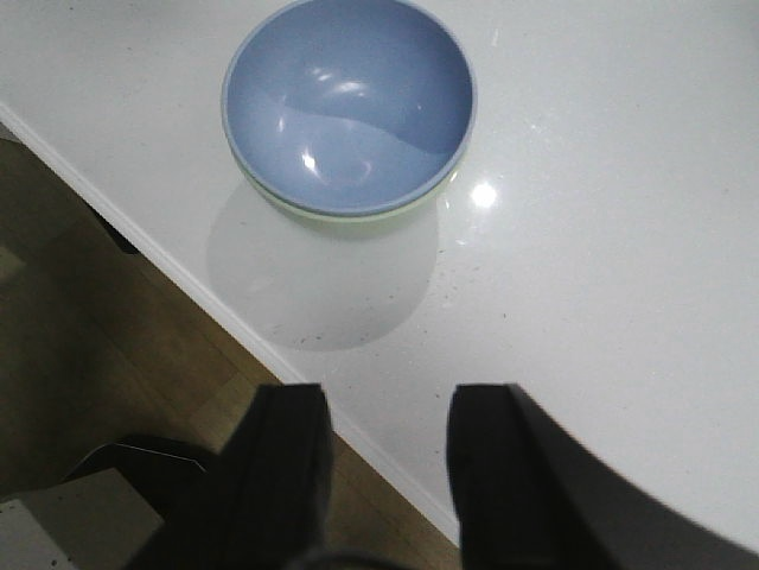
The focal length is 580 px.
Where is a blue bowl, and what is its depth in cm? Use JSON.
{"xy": [349, 94], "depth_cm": 36.8}
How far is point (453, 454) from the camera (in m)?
0.104
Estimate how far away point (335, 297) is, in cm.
34.1
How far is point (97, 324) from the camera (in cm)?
117.5
